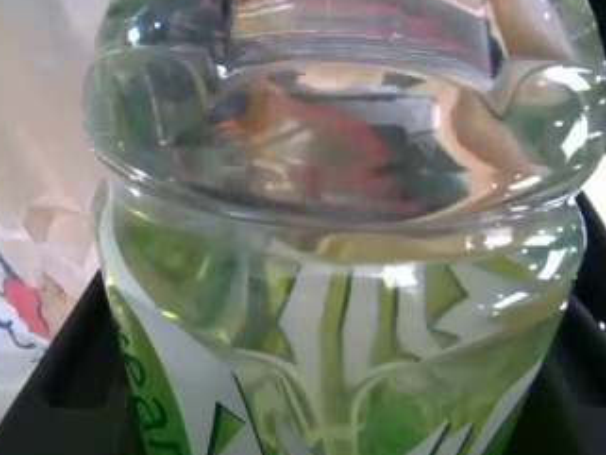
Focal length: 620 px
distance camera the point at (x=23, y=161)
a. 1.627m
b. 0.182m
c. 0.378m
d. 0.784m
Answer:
c.
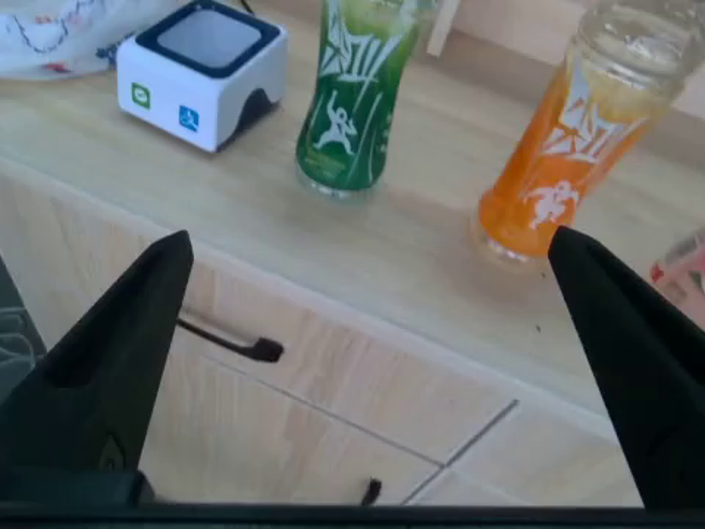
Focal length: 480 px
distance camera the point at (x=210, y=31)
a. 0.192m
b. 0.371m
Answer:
b.
